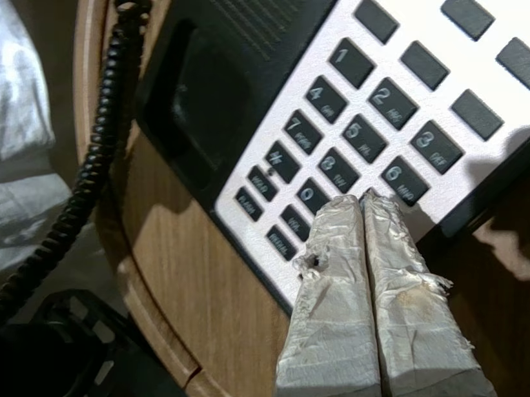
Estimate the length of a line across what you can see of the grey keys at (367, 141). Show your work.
True size ≈ 1.5 cm
Edge pixels: (349, 124), (379, 153)
Apparent size = √((379 - 349)² + (153 - 124)²) = 42 px
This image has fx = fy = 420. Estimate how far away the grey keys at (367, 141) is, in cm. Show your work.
Depth = focal length × true size / apparent size = 420 × 1.5 / 42 = 15.0 cm
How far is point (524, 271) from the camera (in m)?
0.170
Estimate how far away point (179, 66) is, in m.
0.201
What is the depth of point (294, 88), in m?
0.160
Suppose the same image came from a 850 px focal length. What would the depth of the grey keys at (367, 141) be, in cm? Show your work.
Depth = focal length × true size / apparent size = 850 × 1.5 / 42 = 30.4 cm
